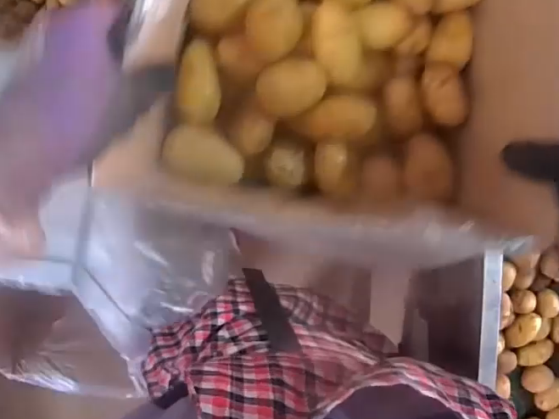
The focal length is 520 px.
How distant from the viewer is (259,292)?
0.663 metres

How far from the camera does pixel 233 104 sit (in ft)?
1.348

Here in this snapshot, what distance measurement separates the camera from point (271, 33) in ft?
1.159

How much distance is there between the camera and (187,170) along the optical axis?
0.397 m

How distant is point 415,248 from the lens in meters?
0.286
